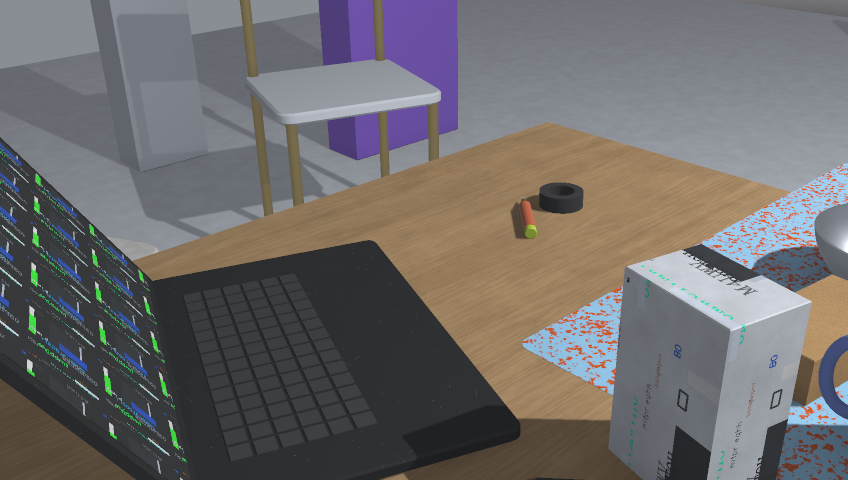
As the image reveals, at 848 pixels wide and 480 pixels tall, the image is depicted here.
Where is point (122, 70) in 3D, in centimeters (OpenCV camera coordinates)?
(-100.7, -56.6, 284.1)

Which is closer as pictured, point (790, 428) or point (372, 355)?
point (790, 428)

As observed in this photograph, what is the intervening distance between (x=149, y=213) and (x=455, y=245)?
195.7cm

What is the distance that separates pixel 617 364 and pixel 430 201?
1.632ft

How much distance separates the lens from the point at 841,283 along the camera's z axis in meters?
0.761

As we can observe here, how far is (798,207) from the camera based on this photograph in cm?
101.6

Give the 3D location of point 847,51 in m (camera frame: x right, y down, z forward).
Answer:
(2.160, -0.961, 4.337)

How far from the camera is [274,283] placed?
0.848m

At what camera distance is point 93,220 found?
264.1 cm

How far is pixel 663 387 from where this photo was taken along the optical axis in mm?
557

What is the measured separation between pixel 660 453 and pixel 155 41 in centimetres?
267.4

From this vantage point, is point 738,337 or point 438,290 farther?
point 438,290

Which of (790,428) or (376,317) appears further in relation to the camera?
(376,317)

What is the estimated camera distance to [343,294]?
827 mm

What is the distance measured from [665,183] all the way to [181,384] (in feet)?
2.208

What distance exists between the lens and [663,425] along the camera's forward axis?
0.566m

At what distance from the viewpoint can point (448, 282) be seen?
0.869 meters
